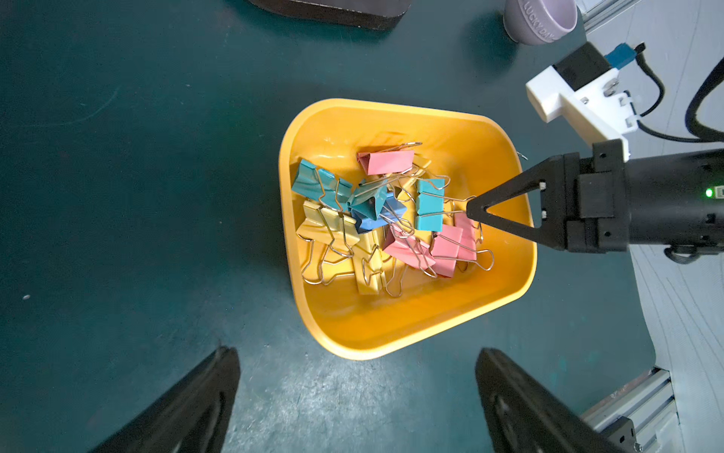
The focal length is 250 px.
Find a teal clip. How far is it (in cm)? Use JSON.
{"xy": [428, 204], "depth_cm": 25.7}
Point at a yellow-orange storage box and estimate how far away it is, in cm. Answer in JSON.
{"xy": [392, 333], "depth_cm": 17.9}
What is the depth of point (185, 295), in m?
0.174
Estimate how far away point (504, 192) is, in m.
0.216
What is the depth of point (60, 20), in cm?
16.5
